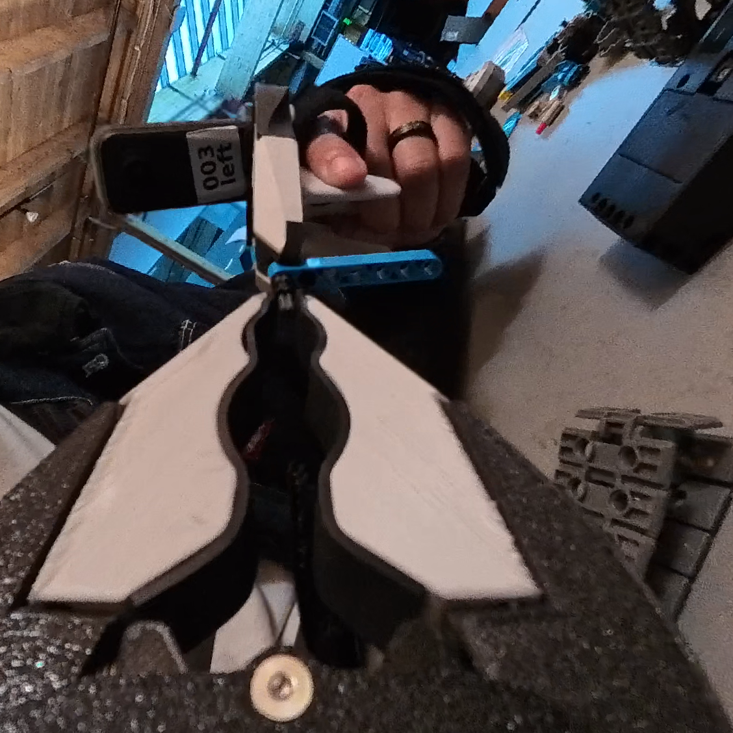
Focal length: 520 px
Operator: What's the camera depth reading for the beam near <368, 266>?
A. 16.7 cm B. 36.4 cm C. 79.3 cm
Robot: A.
Operator: what depth is the point at <475, 620> at
A. 4.2 cm B. 6.5 cm C. 2.7 cm D. 1.7 cm
Robot: B.
Operator: Taking depth into account, what's the distance between the point at <206, 319> and the beam near <368, 266>?
A. 15.1 cm B. 7.1 cm C. 32.2 cm
Robot: C.
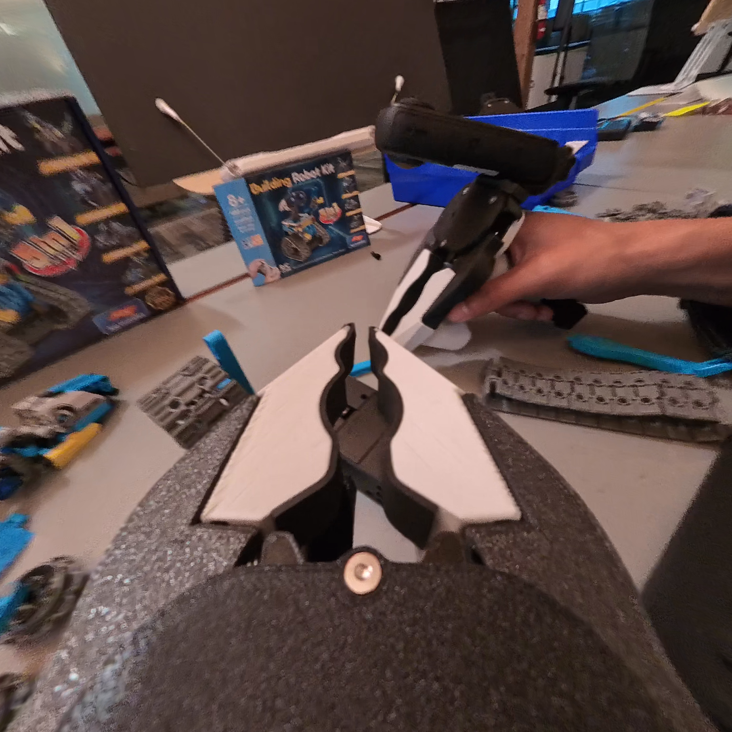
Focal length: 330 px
Operator: What's the camera depth reading for the grey track strip near <600, 398>?
A. 21.5 cm B. 13.6 cm
Robot: A.
Operator: what depth is the small built model near <42, 431> at
A. 48.9 cm B. 12.5 cm C. 24.8 cm D. 6.3 cm
Robot: C.
Operator: Taking depth into account, what's the distance between the blue bin near <420, 186> and the grey track strip near <600, 398>?
A. 13.8 cm B. 50.3 cm C. 7.2 cm D. 26.3 cm
Robot: B.
